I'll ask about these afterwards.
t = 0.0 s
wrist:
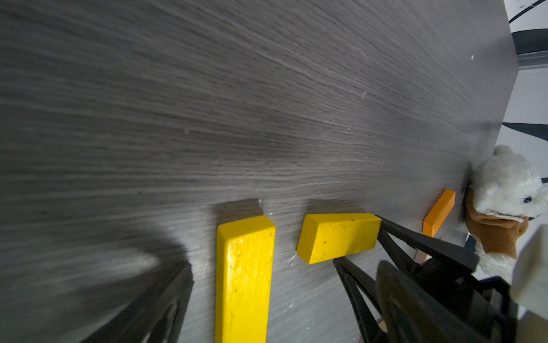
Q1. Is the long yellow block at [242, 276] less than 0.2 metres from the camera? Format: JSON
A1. {"result": true}

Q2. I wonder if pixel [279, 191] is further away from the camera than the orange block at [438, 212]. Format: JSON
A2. {"result": false}

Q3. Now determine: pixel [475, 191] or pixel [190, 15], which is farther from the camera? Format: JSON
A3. {"result": "pixel [475, 191]"}

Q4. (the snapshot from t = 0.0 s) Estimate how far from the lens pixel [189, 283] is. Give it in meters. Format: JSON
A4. {"result_m": 0.10}

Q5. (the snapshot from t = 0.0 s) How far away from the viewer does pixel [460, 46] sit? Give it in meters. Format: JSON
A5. {"result_m": 0.25}

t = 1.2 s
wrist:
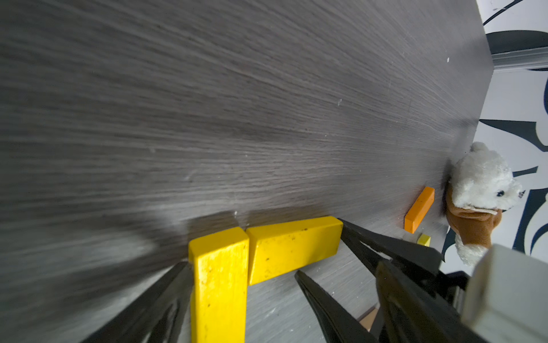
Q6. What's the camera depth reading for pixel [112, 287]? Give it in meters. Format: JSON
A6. {"result_m": 0.09}

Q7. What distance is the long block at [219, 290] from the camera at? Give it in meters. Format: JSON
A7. {"result_m": 0.10}

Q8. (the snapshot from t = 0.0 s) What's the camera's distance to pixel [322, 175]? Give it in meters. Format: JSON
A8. {"result_m": 0.14}

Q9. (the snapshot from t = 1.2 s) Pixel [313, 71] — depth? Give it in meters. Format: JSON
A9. {"result_m": 0.13}

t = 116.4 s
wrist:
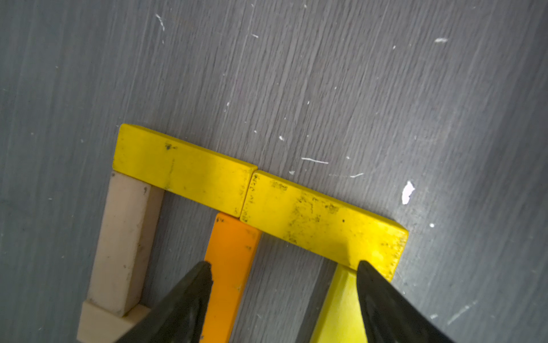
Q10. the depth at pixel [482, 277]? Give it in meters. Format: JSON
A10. {"result_m": 0.11}

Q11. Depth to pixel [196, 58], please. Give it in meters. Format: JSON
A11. {"result_m": 0.13}

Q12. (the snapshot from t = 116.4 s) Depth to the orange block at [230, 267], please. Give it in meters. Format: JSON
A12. {"result_m": 0.12}

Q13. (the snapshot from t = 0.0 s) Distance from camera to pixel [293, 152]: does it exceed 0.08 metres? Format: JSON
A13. {"result": true}

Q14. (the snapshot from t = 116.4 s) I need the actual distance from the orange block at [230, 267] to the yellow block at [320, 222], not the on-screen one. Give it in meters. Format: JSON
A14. {"result_m": 0.06}

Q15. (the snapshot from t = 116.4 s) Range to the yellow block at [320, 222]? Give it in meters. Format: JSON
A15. {"result_m": 0.11}

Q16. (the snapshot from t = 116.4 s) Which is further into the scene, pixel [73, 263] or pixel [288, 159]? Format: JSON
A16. {"result": "pixel [73, 263]"}

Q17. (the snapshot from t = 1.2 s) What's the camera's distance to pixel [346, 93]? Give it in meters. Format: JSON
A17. {"result_m": 0.16}

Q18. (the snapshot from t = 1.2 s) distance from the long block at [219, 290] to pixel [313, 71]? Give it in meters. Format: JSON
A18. {"result_m": 0.14}

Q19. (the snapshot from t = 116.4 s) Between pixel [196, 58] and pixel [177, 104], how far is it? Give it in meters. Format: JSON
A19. {"result_m": 0.03}

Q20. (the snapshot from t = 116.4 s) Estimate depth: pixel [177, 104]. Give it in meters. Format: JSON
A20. {"result_m": 0.13}

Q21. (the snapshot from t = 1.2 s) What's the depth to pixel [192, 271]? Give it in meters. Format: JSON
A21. {"result_m": 0.09}

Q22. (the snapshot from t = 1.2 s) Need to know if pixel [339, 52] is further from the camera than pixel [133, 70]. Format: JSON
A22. {"result": true}

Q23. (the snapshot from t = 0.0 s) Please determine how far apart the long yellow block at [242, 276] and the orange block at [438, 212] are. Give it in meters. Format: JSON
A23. {"result_m": 0.34}

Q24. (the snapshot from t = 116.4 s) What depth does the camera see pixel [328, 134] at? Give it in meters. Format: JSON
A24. {"result_m": 0.12}

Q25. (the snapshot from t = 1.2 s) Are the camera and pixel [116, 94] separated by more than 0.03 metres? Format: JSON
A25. {"result": true}

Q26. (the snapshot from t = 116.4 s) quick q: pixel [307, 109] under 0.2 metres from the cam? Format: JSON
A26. {"result": true}

